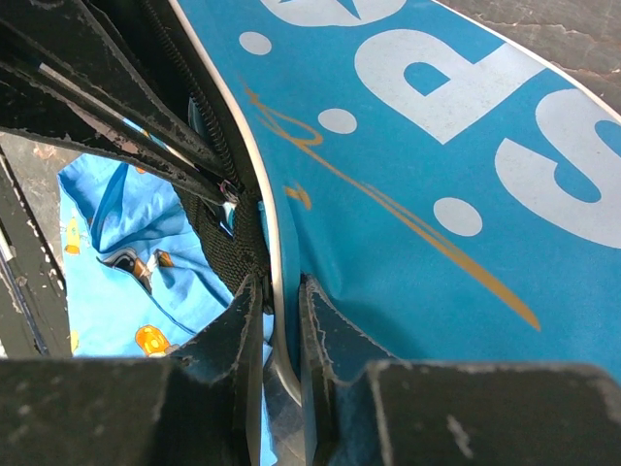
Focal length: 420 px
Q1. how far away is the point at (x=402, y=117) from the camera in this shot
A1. 20.6 centimetres

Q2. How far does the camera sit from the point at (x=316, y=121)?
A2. 19.7 centimetres

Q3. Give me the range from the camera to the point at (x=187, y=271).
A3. 31.9 centimetres

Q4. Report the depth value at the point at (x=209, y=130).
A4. 13.1 centimetres

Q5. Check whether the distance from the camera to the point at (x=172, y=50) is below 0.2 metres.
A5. yes

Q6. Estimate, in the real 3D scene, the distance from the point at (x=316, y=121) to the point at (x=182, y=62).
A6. 8.1 centimetres

